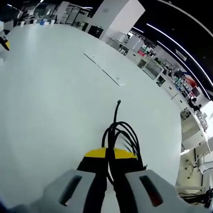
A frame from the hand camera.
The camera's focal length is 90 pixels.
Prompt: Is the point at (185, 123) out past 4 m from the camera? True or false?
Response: False

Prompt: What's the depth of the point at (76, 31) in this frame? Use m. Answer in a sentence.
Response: Measured from the camera, the point at (76, 31) is 0.892 m away.

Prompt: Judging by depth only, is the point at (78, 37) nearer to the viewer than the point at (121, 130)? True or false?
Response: False

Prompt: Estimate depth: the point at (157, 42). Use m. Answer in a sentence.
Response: The distance between the lens and the point at (157, 42) is 4.214 m.

